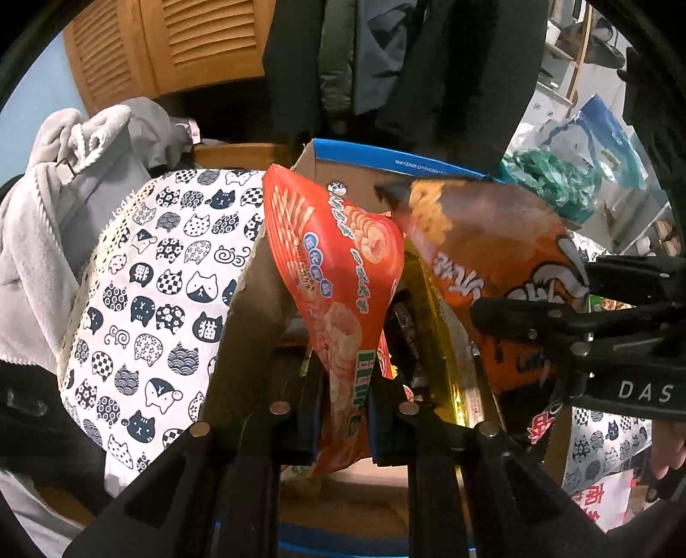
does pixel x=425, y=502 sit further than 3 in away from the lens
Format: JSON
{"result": false}
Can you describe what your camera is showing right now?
Black gripper jaws are at a red snack bag over an open cardboard box, with another snack bag held by a second gripper on the right and a cat-patterned cloth around the box.
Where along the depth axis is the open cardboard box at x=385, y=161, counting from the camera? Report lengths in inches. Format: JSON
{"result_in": 8.9}
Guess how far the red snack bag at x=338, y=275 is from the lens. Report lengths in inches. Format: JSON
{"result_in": 3.4}
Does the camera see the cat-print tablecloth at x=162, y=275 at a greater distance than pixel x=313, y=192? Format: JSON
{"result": true}
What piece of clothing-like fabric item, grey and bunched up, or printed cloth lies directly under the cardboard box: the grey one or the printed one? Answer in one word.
Printed
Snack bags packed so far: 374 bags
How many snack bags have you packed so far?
I have packed 374 bags so far.
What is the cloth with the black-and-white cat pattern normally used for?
Covering a surface
